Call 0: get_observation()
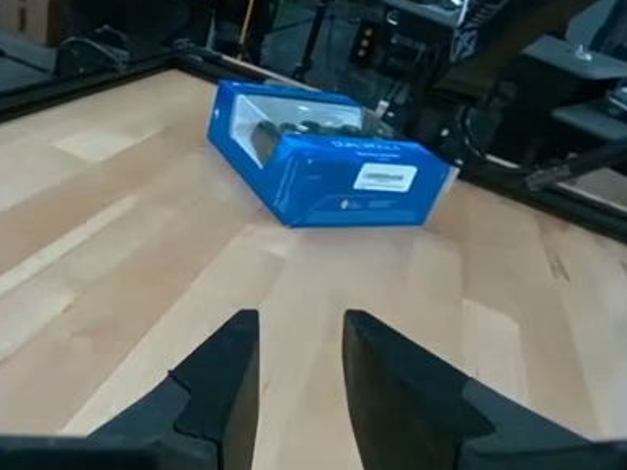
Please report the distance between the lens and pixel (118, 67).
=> 613 millimeters
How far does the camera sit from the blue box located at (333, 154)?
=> 453 millimeters
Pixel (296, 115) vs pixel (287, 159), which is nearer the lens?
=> pixel (287, 159)
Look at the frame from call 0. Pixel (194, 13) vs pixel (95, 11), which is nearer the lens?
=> pixel (194, 13)
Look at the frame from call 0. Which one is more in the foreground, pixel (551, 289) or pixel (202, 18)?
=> pixel (551, 289)
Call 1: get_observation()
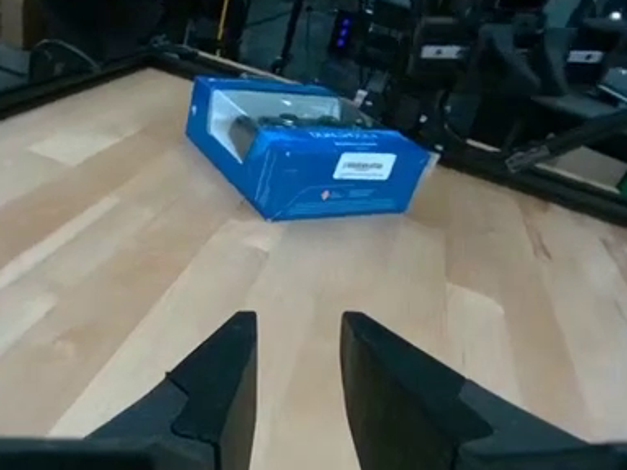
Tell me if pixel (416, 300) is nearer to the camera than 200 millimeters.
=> no
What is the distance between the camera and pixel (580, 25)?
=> 513 millimeters
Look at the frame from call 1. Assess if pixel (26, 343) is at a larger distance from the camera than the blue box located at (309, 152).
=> no
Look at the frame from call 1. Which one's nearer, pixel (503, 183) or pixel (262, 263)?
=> pixel (262, 263)
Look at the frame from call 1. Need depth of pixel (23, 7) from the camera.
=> 3009 millimeters
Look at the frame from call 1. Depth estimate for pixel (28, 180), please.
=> 399 millimeters
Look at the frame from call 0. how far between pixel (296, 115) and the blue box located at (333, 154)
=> 129 millimeters
